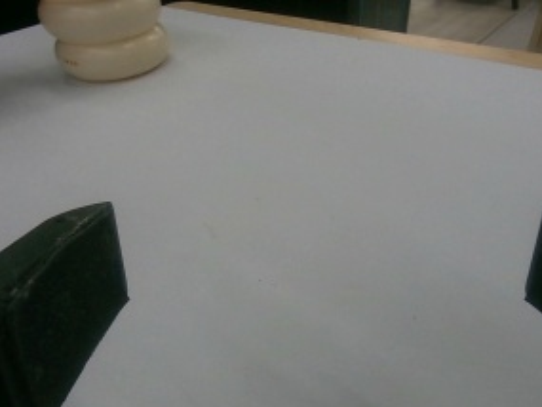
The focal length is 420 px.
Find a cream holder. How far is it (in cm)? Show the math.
Pixel: (111, 35)
Endpoints: (58, 40), (166, 40)
Size in pixels = 166 - 58 = 108 px
Physical size ≈ 9.0 cm
Distance = focal length × physical size / size in pixels = 420 × 9.0 / 108 = 35.0 cm
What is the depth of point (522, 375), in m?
0.144
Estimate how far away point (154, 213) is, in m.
0.227
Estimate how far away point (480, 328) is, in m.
0.160
